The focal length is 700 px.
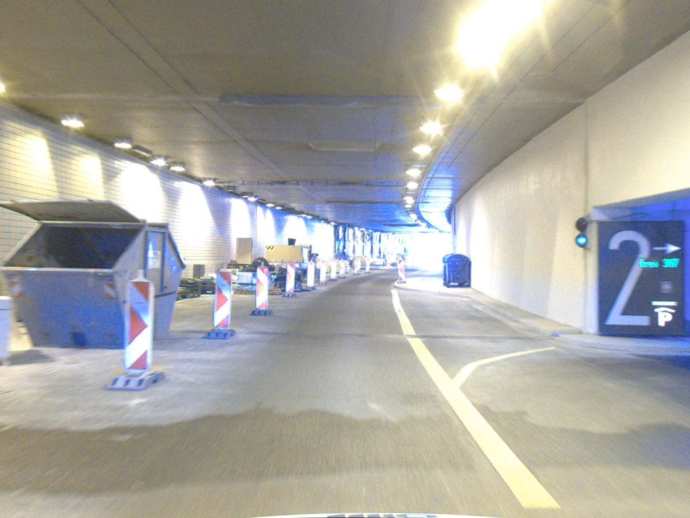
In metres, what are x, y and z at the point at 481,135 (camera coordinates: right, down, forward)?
(3.42, -2.97, 17.50)

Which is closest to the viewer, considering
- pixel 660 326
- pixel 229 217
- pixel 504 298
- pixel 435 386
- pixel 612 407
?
pixel 612 407

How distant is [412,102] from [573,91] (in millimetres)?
2976

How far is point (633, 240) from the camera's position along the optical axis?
507 inches

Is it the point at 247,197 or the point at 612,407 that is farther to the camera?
the point at 247,197

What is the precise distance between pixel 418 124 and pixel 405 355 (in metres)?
6.76

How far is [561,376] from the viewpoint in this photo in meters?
9.21

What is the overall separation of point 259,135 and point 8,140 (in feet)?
19.8

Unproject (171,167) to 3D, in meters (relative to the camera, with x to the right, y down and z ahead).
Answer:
(-6.03, -3.04, 24.20)

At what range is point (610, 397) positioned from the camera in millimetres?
7946

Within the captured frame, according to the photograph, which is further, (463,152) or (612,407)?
(463,152)

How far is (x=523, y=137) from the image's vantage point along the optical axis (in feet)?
58.2

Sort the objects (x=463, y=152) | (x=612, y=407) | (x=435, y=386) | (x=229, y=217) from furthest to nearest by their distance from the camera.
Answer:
(x=229, y=217) > (x=463, y=152) > (x=435, y=386) > (x=612, y=407)

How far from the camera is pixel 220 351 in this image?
11.0 m

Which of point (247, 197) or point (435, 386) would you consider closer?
point (435, 386)

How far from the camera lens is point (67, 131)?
17.0 m

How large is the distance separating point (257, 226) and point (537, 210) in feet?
83.1

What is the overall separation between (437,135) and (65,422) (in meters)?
13.1

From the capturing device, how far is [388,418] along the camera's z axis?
22.5 feet

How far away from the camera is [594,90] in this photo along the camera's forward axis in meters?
12.6

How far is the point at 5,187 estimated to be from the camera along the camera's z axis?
14.2 metres

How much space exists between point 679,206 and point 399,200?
2640 centimetres

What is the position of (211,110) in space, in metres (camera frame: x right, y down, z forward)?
(-2.87, -3.03, 14.94)
